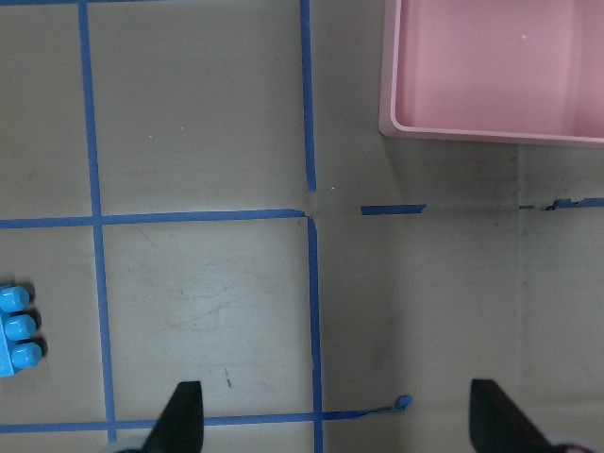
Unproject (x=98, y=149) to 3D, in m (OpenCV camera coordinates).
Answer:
(-0.227, -0.087, 0.483)

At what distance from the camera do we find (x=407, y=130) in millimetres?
418

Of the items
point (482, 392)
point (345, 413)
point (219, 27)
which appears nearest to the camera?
point (482, 392)

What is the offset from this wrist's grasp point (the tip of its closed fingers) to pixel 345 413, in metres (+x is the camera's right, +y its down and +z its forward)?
(0.036, 0.160, 0.353)

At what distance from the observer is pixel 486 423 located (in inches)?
5.18

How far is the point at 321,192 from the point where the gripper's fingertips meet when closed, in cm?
34.8

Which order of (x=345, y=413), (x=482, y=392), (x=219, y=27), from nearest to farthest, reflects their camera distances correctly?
(x=482, y=392) < (x=219, y=27) < (x=345, y=413)

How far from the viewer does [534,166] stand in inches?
19.63

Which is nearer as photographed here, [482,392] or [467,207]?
[482,392]

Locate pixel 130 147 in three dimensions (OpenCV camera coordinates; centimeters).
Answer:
(-19.2, -8.9, 48.4)

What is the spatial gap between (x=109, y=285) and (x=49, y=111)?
202 mm

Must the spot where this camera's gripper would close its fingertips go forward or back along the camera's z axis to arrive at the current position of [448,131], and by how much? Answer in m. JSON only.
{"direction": "forward", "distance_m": 0.248}

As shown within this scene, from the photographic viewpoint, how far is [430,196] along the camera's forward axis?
0.498m

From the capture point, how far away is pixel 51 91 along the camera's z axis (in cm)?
47.7

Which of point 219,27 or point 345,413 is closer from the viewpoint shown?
point 219,27

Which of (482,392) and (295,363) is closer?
(482,392)

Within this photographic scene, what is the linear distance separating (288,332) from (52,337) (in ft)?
0.882

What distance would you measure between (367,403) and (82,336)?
0.337 meters

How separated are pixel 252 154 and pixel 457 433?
407 millimetres

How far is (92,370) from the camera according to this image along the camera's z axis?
501mm

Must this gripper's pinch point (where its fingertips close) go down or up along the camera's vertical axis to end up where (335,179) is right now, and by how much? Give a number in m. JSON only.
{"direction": "up", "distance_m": 0.112}

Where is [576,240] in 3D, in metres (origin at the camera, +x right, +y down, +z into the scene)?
(0.315, 0.014, 0.507)

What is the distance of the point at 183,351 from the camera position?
50.3 centimetres

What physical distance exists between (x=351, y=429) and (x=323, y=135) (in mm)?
344

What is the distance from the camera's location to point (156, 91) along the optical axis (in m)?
0.480

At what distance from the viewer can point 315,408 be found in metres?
0.512

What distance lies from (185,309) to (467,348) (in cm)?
33.1
